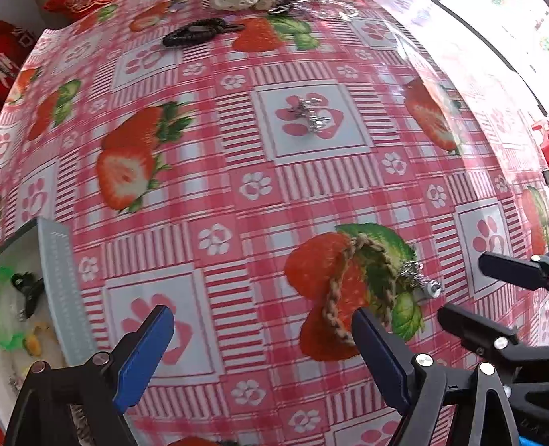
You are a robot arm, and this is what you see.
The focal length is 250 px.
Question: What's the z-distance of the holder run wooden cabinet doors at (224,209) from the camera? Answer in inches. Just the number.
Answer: No holder run wooden cabinet doors visible

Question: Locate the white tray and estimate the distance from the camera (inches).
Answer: (59,271), 4.5 inches

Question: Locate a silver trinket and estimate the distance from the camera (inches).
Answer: (310,113), 6.4 inches

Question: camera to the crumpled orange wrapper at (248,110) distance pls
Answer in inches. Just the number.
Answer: Crumpled orange wrapper not visible

